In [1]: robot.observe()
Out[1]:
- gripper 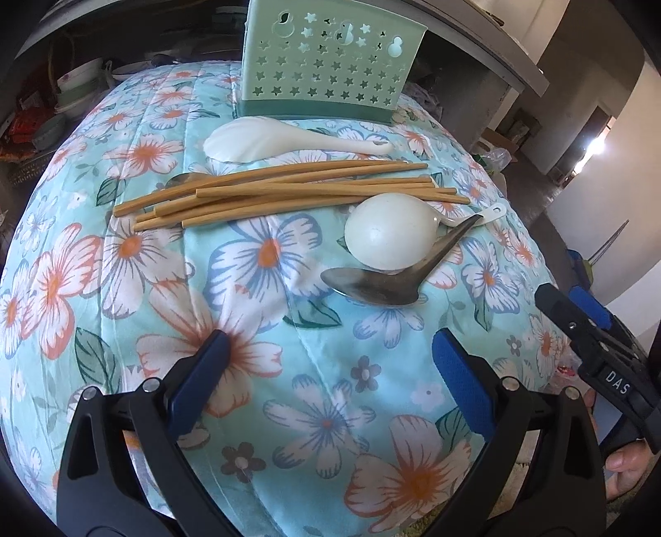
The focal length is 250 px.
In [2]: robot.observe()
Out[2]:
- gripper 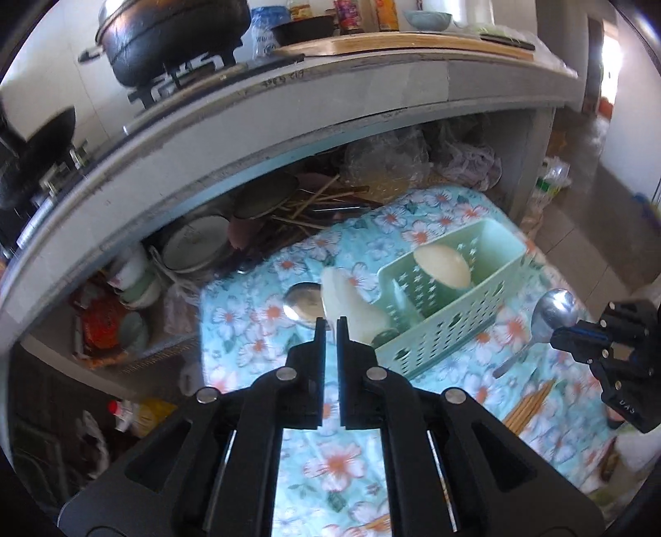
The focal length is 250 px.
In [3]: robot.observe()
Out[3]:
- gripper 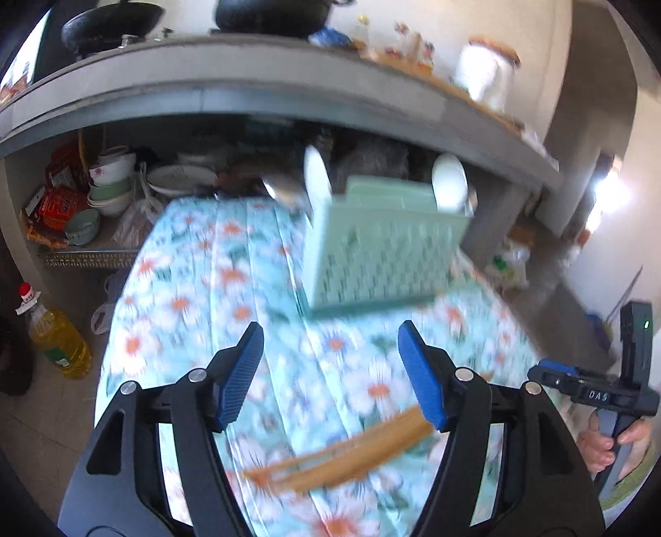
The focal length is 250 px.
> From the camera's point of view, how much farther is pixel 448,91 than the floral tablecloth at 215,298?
63 mm
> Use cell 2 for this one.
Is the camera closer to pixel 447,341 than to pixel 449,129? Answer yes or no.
yes
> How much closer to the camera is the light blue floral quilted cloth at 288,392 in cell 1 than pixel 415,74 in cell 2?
119 mm
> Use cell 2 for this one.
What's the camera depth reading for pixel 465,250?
239 mm
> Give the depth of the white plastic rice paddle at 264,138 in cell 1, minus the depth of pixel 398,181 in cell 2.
-357 mm
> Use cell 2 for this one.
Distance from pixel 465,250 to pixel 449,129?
506 mm
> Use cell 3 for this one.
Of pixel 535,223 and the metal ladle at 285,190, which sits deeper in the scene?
pixel 535,223
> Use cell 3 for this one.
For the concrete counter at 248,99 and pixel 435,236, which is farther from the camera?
the concrete counter at 248,99
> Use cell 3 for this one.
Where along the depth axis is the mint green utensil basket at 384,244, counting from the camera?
244 mm
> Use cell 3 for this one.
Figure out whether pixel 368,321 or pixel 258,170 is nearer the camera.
pixel 368,321
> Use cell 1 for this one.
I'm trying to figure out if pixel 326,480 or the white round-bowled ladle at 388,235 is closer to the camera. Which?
pixel 326,480
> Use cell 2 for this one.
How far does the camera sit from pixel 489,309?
245 mm
